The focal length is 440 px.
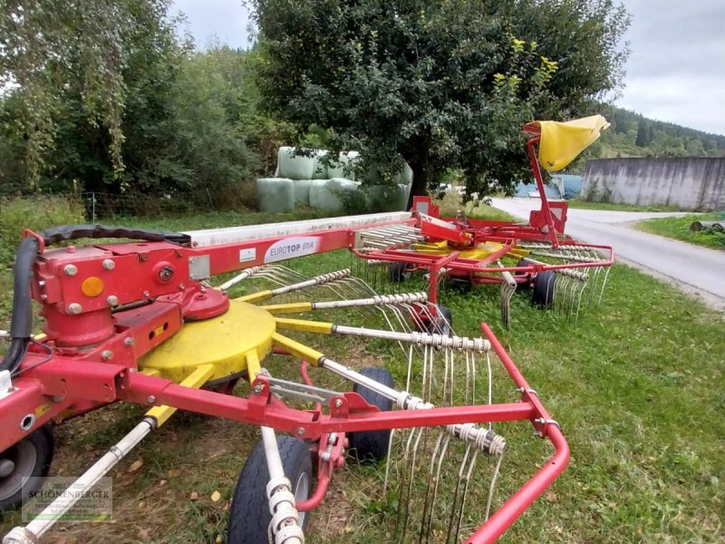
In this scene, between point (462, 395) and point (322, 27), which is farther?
point (322, 27)

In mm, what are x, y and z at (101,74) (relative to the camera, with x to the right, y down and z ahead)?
(-2992, -2256, 5027)

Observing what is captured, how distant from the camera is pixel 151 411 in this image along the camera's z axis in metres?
1.62

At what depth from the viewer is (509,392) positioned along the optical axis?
3008mm

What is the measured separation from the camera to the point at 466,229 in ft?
17.1

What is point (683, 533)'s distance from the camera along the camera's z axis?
1.97m

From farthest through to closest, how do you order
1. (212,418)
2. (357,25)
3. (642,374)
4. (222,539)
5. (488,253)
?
(357,25), (488,253), (642,374), (212,418), (222,539)

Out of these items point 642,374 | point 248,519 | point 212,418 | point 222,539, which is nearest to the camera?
point 248,519

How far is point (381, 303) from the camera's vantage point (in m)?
3.04

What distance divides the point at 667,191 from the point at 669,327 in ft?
74.5

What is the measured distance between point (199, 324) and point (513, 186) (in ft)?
29.9

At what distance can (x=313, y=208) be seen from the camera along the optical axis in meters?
14.3

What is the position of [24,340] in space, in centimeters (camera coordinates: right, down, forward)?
(-113, 23, 147)

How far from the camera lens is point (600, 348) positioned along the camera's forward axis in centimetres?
390

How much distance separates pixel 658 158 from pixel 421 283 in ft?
77.2

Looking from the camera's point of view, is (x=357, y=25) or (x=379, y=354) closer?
(x=379, y=354)

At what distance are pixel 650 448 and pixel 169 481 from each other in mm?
2615

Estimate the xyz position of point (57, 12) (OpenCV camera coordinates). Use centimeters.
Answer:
(-318, -270, 457)

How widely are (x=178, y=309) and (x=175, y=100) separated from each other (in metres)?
11.2

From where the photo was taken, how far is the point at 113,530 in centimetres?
183

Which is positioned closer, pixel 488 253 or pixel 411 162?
pixel 488 253

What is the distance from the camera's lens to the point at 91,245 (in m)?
1.77

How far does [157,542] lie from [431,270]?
95.2 inches
